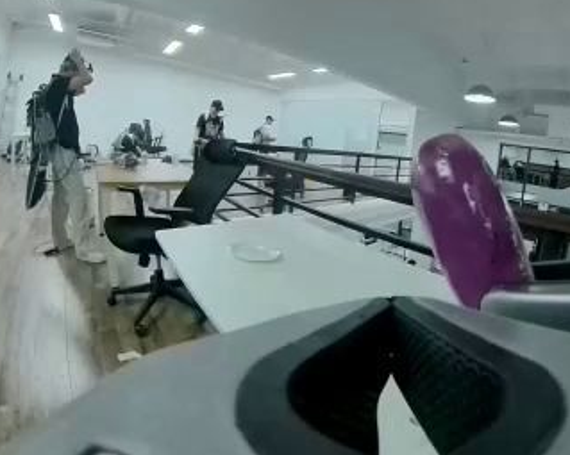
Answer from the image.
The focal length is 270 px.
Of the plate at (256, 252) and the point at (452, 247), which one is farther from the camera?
plate at (256, 252)
